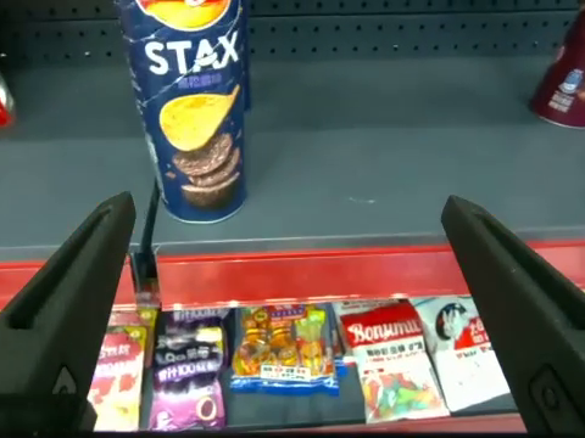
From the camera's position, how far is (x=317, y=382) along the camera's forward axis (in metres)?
0.580

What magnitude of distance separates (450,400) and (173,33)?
2.038 feet

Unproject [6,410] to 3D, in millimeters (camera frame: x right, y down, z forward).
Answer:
(-44, 30, 58)

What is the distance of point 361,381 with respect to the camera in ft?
1.963

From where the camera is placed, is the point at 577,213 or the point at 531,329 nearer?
the point at 531,329

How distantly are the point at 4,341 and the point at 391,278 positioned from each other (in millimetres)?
245

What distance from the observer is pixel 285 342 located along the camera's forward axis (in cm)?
61.3

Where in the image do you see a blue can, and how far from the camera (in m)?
(187, 116), 0.222 m

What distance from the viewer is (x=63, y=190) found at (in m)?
0.297

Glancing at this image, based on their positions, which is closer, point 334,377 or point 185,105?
point 185,105

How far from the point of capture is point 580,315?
8.5cm

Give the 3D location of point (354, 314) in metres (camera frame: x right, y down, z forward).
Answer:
(0.099, 0.157, 0.657)

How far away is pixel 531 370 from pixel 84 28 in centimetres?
50.2

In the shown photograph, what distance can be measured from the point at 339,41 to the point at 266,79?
102 millimetres

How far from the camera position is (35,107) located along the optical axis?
380 mm

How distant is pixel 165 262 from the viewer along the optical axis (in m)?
0.258

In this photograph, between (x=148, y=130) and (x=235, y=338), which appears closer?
(x=148, y=130)

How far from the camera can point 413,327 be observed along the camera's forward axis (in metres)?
0.631
